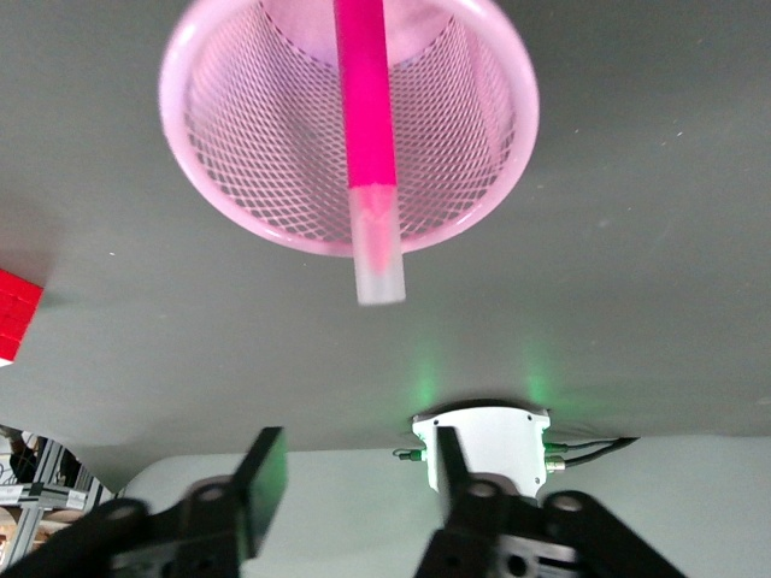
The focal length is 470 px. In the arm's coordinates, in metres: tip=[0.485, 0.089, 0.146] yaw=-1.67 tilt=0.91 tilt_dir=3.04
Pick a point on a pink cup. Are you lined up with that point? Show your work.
Pink cup: at (241, 122)
Spot straight below the gripper: (368, 163)
Offset right in the image: about -0.035 m
Offset up in the image: about 0.080 m
Image right, in the arm's axes = (cos(yaw), sin(yaw)) = (cos(-1.67), sin(-1.67)) = (-0.099, -0.995)
Image up, in the arm's axes = (-sin(yaw), cos(yaw)) = (0.995, -0.099)
Move = offset right * image right + offset up * image up = -0.035 * (-0.099, -0.995) + 0.080 * (0.995, -0.099) = (0.083, 0.027) m
Target = tip + move = (0.485, 0.089) + (0.083, 0.027) = (0.568, 0.116) m
Distance to move = sqrt(0.083^2 + 0.027^2) = 0.087 m
Lined up (within 0.02 m)? 0.087 >= 0.02, so no
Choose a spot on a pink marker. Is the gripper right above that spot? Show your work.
Pink marker: at (364, 134)
Spot straight below the gripper: (368, 163)
Offset right in the image: about 0.005 m
Offset up in the image: about 0.086 m
Image right, in the arm's axes = (cos(yaw), sin(yaw)) = (cos(-1.67), sin(-1.67)) = (-0.099, -0.995)
Image up, in the arm's axes = (-sin(yaw), cos(yaw)) = (0.995, -0.099)
Move = offset right * image right + offset up * image up = 0.005 * (-0.099, -0.995) + 0.086 * (0.995, -0.099) = (0.085, -0.013) m
Target = tip + move = (0.485, 0.089) + (0.085, -0.013) = (0.570, 0.076) m
Distance to move = sqrt(0.085^2 + (-0.013)^2) = 0.086 m
Lined up (within 0.02 m)? 0.086 >= 0.02, so no
